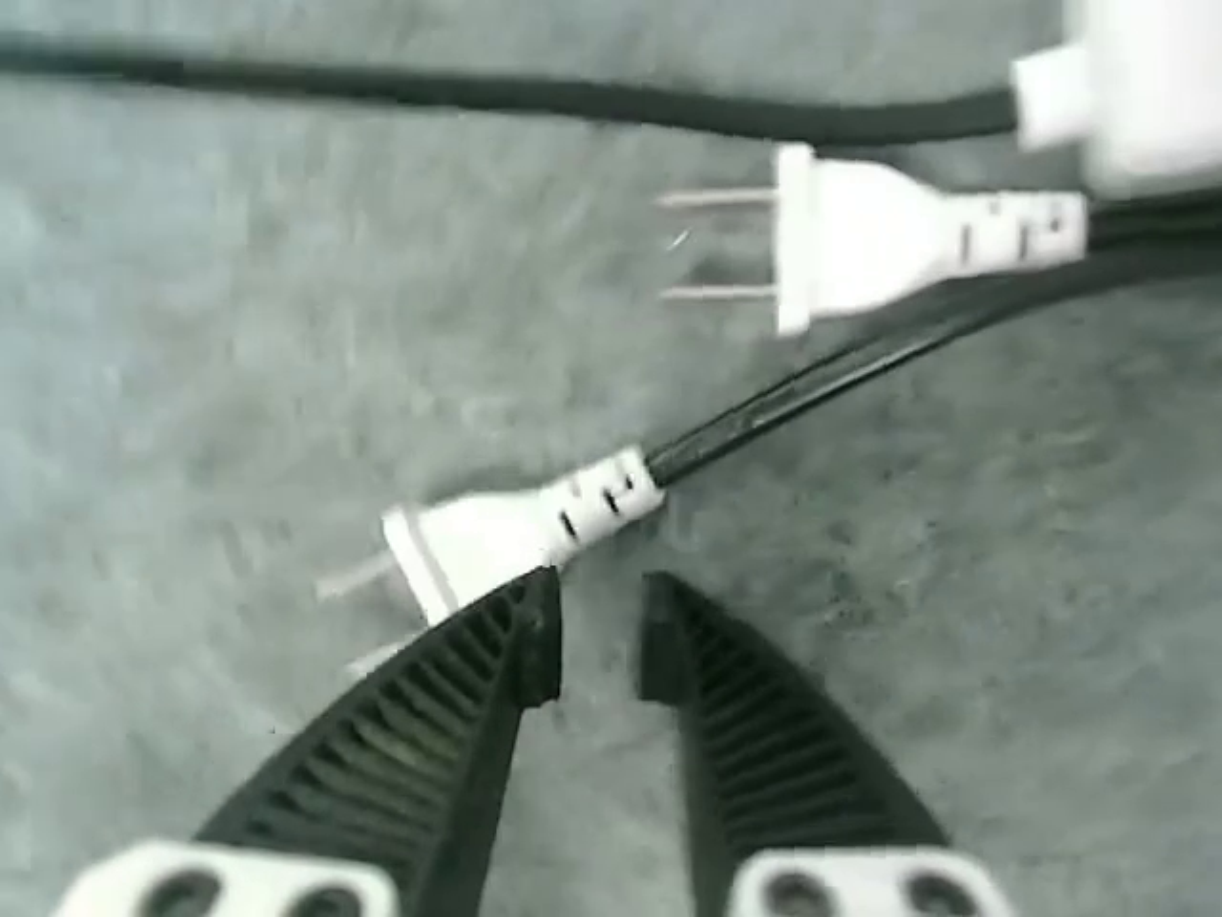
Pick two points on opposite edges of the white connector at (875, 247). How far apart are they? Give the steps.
True span ≈ 2.0 cm
Endpoints: (853, 161), (890, 303)
Apparent span = √((890 − 853)² + (303 − 161)²) = 147 px
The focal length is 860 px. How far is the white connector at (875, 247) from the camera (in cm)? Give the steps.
Depth = focal length × true span ÷ apparent span = 860 × 2.0 ÷ 147 = 11.7 cm
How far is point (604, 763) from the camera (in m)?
0.144
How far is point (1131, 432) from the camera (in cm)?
12.0
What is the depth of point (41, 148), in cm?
17.1
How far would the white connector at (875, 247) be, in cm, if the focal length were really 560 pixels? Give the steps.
Depth = focal length × true span ÷ apparent span = 560 × 2.0 ÷ 147 = 7.6 cm
